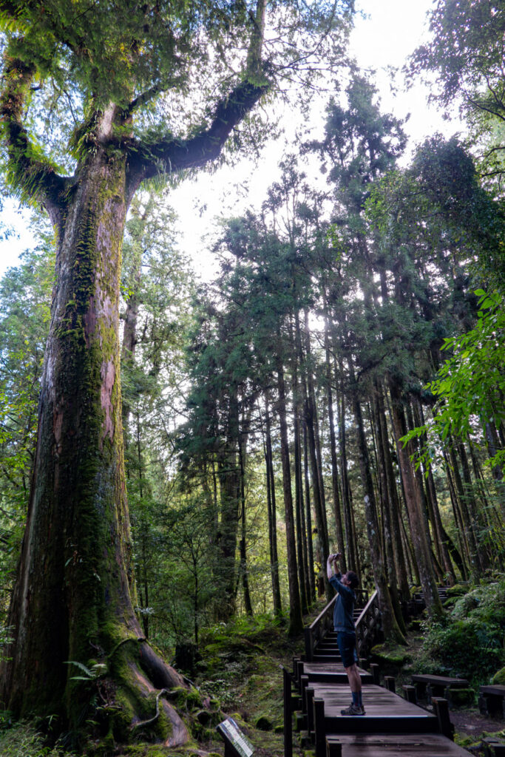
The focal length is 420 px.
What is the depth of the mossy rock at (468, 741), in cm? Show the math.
Edges: (454, 738), (481, 747)
True size ≈ 40.8 cm
Apparent size = √((481 - 454)² + (747 - 738)²) = 28 px
Depth = focal length × true size / apparent size = 420 × 40.8 / 28 = 612.0 cm
